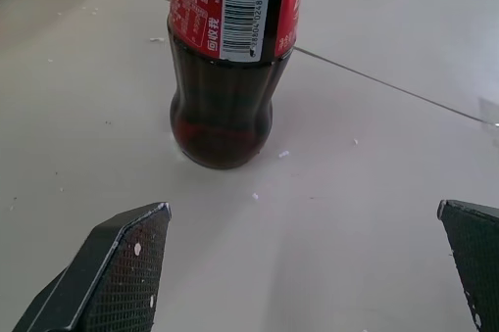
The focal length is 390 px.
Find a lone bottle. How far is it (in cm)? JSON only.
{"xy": [227, 68], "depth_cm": 15.9}
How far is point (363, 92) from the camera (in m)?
0.294
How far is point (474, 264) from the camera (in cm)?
8.6
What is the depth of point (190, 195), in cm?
21.7
